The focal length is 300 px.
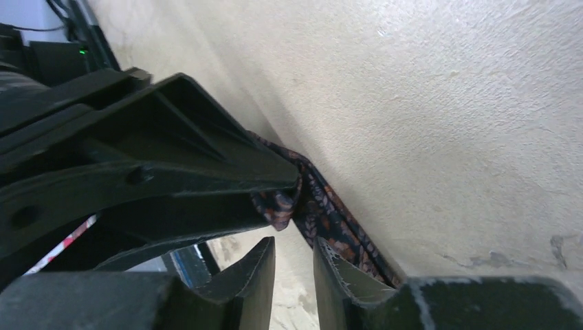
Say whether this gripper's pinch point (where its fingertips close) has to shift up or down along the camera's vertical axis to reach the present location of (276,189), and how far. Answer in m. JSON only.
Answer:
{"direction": "up", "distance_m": 0.025}

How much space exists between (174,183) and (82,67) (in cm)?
38.5

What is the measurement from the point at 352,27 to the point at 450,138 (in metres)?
0.07

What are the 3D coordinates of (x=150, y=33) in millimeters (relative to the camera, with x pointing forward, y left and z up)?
(288, 143, 132)

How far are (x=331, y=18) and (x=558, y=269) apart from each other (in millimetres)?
137

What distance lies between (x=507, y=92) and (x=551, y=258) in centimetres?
6.0

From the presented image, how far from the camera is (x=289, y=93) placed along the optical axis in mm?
173

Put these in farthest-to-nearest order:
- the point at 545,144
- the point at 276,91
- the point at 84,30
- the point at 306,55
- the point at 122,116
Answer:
the point at 84,30 → the point at 276,91 → the point at 306,55 → the point at 122,116 → the point at 545,144

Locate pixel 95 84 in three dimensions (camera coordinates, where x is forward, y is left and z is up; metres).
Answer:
(0.126, 0.086, 0.036)

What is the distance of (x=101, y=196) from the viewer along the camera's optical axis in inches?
4.03

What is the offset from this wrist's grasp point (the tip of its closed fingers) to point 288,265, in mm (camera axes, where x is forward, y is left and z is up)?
(67, 4, -33)

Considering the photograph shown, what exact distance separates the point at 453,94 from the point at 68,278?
124mm

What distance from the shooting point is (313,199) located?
16.8 cm

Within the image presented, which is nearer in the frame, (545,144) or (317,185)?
(545,144)

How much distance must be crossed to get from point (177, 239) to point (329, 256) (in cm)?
8.2

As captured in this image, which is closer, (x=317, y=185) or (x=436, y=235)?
(x=436, y=235)

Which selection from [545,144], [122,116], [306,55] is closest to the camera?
[545,144]

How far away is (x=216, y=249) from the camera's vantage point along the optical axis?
291 mm

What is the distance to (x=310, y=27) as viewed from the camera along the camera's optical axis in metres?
0.15

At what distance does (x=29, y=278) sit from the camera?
1.31 inches

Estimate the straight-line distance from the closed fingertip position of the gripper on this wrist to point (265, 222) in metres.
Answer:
0.04

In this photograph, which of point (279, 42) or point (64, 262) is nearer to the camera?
point (64, 262)

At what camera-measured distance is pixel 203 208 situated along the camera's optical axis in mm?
166

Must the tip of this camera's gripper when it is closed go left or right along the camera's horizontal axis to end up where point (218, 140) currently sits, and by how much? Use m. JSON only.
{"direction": "left", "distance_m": 0.037}

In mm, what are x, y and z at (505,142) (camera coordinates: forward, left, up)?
(104, -74, 9)

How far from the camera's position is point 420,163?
12.8 centimetres

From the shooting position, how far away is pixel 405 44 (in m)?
0.12
